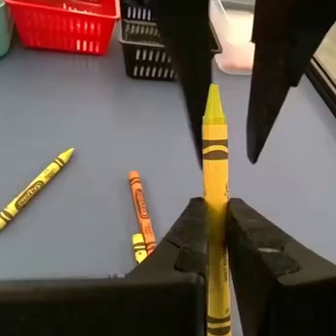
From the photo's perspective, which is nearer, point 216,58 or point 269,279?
point 269,279

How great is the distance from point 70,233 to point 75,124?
11.5 centimetres

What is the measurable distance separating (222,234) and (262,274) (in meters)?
0.035

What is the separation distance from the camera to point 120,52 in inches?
15.62

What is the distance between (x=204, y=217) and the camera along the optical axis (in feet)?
0.291

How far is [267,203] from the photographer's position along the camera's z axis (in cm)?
29.0

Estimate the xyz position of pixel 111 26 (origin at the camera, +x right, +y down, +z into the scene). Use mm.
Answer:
(-60, -152, 343)

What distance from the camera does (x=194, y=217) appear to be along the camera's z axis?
0.290ft

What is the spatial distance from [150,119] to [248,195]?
12.7 cm

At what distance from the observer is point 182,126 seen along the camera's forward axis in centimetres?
33.5

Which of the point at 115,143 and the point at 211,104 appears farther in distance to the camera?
the point at 115,143

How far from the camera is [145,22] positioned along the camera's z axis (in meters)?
0.444

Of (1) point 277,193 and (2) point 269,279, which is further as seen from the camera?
(1) point 277,193

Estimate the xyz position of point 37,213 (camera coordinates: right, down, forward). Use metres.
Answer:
(-0.100, 0.035, 0.249)

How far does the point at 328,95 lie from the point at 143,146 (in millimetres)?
266

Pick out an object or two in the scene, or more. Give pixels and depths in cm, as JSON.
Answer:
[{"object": "yellow crayon", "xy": [214, 167], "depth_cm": 10.2}]

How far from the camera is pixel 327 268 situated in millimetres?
60

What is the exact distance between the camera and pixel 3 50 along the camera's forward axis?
0.343 m
